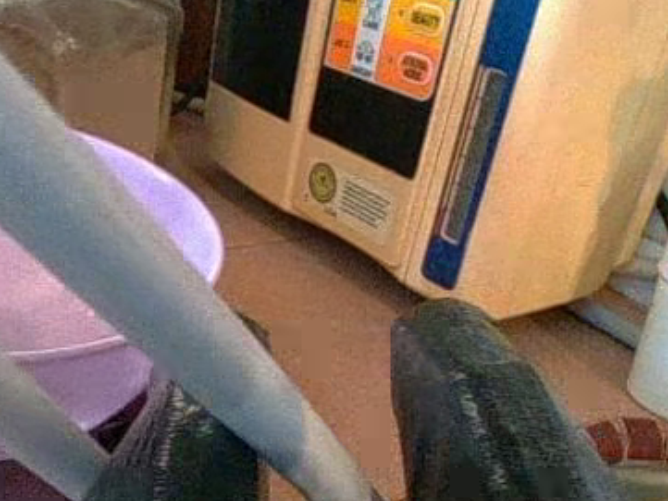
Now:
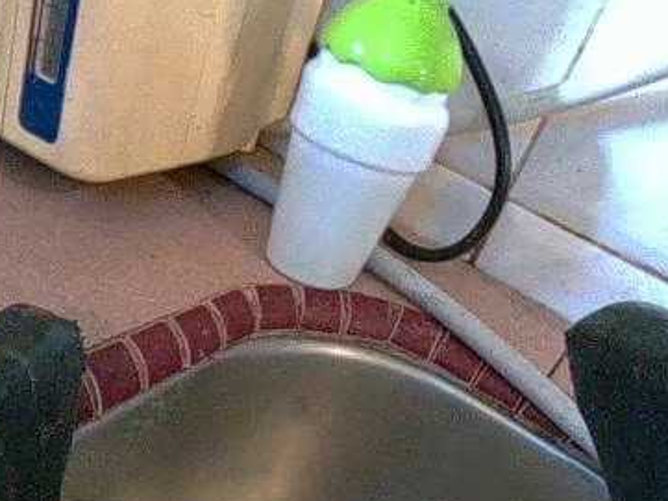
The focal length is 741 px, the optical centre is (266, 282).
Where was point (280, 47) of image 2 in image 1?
[637, 202]
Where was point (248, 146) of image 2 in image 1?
[598, 287]
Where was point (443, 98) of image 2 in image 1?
out of view
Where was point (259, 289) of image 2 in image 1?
[626, 421]
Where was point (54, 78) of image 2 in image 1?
[456, 240]
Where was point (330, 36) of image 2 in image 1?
out of view
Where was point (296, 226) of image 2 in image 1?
[663, 366]
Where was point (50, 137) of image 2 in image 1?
[448, 286]
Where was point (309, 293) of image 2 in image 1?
out of view
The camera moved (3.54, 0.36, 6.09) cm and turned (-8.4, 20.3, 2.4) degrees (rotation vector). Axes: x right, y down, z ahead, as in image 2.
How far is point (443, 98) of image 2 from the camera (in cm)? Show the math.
In image 1: out of view, so can't triangulate
Depth by eye: about 24.5 cm
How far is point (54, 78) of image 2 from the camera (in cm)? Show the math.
In image 1: (456, 240)
Lens distortion: small
With the camera's turn undone = (456, 240) rotated by (8.4, -20.3, -2.4) degrees = (186, 128)
Shift in x = 186 - 54 = 132 px
Pixels from centre = 186 - 266 = -80 px
Depth = (focal length * move right - pixels from centre * move ahead) / shift = (741 * 3.54 - (-80) * 6.09) / 132 = (2623.14 - (-487.2)) / 132 = 3110.34 / 132 = 23.6 cm
